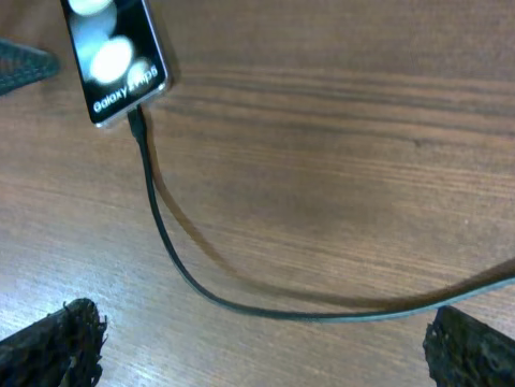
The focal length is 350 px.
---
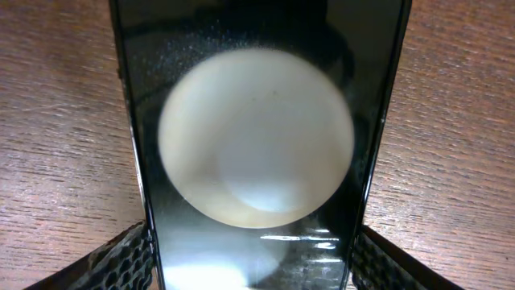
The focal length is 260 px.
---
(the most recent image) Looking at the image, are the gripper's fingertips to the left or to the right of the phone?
Left
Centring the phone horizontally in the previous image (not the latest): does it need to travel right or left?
Right
